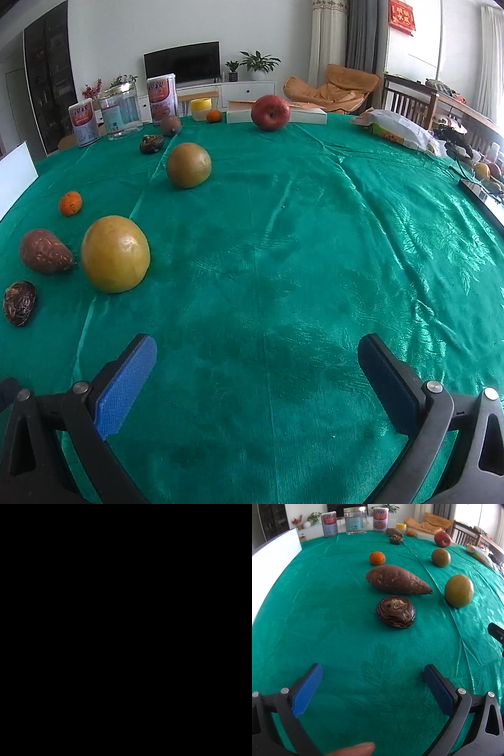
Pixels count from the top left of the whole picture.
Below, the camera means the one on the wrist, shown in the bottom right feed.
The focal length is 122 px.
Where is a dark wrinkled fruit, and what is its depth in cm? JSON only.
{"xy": [396, 612], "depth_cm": 12.3}
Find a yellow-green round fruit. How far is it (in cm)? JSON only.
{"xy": [459, 590], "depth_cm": 13.1}
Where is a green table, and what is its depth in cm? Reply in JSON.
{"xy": [315, 618], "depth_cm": 14.7}
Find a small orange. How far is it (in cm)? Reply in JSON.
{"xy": [377, 558], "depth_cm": 20.1}
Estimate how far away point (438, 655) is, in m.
0.117
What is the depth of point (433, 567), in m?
0.224
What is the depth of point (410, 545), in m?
0.296
